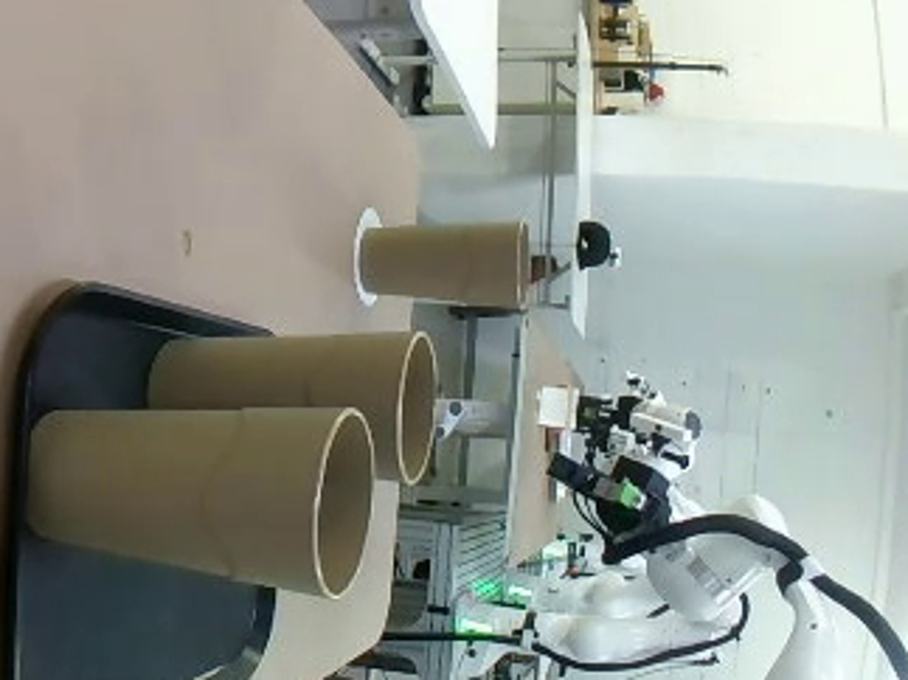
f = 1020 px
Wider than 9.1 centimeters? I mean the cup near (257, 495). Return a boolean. false
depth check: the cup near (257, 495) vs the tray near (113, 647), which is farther The tray is more distant.
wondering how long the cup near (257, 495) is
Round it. It measures roughly 17 centimeters.
